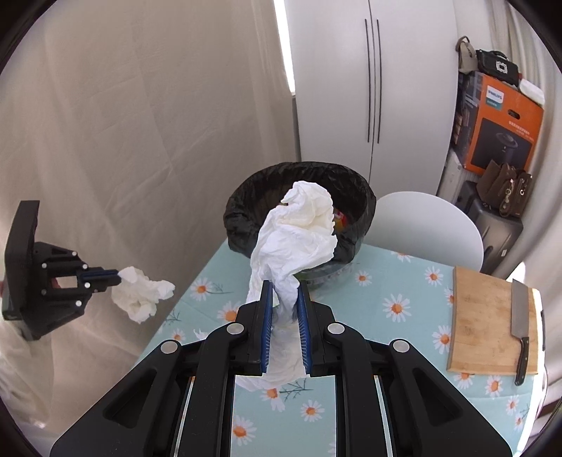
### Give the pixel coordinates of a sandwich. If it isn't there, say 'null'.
null

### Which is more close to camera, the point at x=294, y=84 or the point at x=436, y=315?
The point at x=436, y=315

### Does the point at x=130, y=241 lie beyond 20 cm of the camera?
Yep

